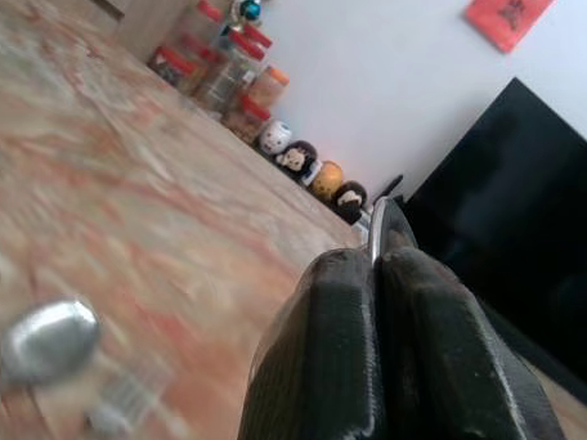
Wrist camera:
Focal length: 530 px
The distance between the lens and the spot at (16, 354) is 0.26 m.
From the viewpoint of this photo, the blurred spoon at pixel (41, 342) is 0.27 m away.
The spot at (16, 205) is more remote from the camera than the spot at (74, 396) by 0.11 m.
Seen from the camera, the spot at (528, 371) lies at a depth of 0.06 m.
The direct distance between the blurred spoon at pixel (41, 342) and the spot at (107, 395) works out to 0.04 m.
From where the picture was taken, the spot at (107, 395) is about 0.27 m away.
The spot at (202, 216) has a depth from the camera of 0.54 m.
